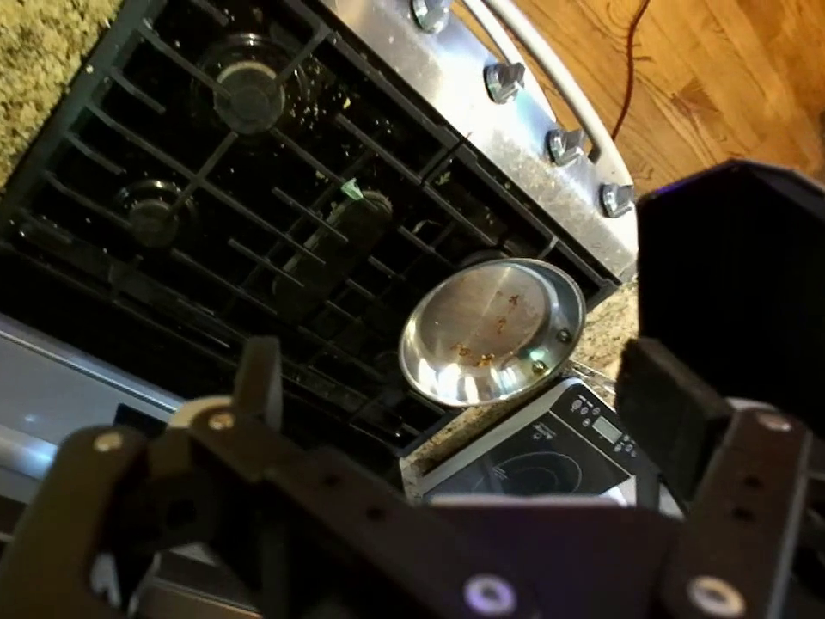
Ranking the flat portable cooktop @ 537,468 and the steel pan @ 491,322 by depth, the farther comes out as the flat portable cooktop.
The width of the steel pan @ 491,322 is 26.8 cm.
